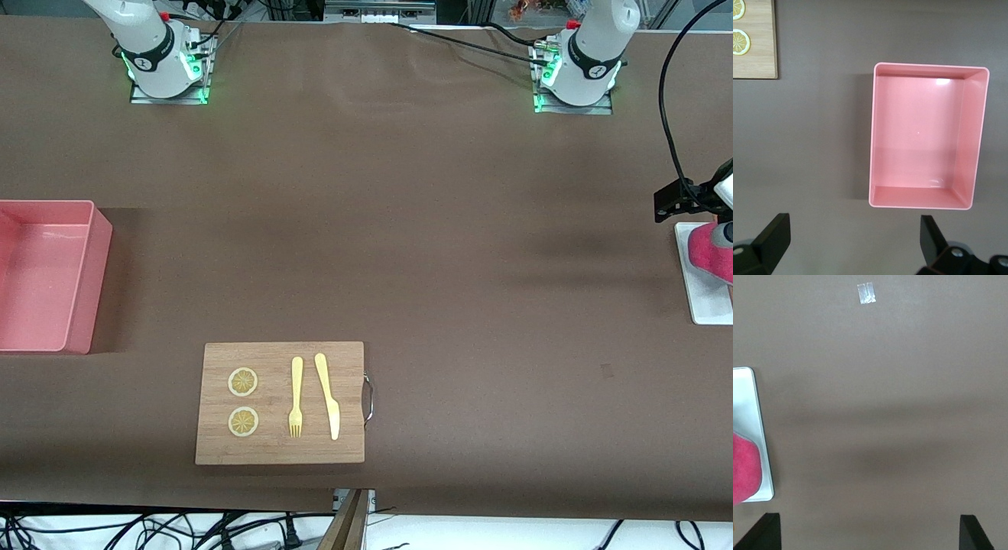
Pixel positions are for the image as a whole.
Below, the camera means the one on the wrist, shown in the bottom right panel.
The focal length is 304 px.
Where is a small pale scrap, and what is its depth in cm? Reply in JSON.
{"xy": [867, 294], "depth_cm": 47.1}
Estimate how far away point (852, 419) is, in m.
0.51
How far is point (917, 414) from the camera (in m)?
0.51
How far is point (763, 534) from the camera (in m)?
0.13
